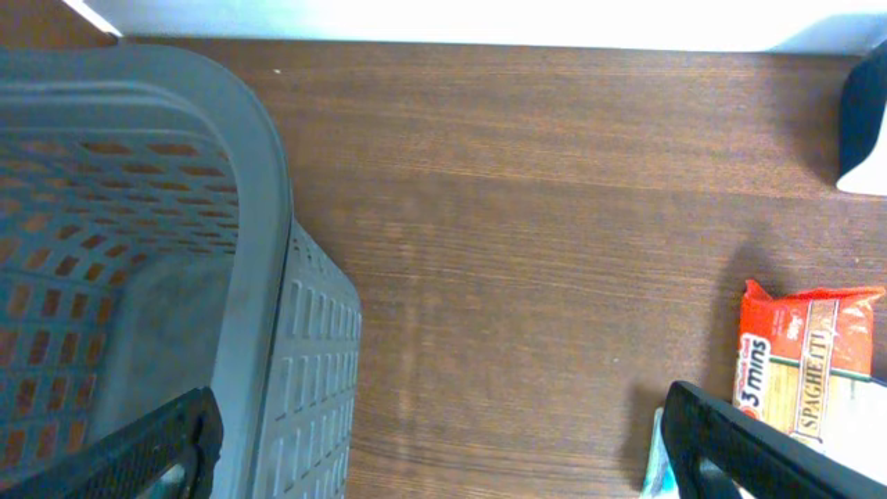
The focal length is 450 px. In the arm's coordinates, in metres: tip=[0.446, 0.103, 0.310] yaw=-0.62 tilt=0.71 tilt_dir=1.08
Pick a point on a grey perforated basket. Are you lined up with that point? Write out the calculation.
Grey perforated basket: at (173, 291)
Where the gripper would land if it went straight down: (482, 373)
Gap right in the picture ≈ -0.297 m
Gap up in the picture ≈ 0.074 m
Picture right, in the arm's axes = (cos(yaw), sin(yaw)) = (cos(-0.62), sin(-0.62)) = (0.814, -0.581)
Picture up, in the arm's axes = (-sin(yaw), cos(yaw)) = (0.581, 0.814)
Move = gap right * picture right + gap up * picture up = -0.297 * (0.814, -0.581) + 0.074 * (0.581, 0.814) = (-0.199, 0.233) m
New position = tip + move = (0.446, 0.103) + (-0.199, 0.233) = (0.247, 0.336) m
Distance to move = sqrt((-0.199)^2 + 0.233^2) = 0.306 m
Lined up (within 0.02 m)? 0.306 >= 0.02, so no
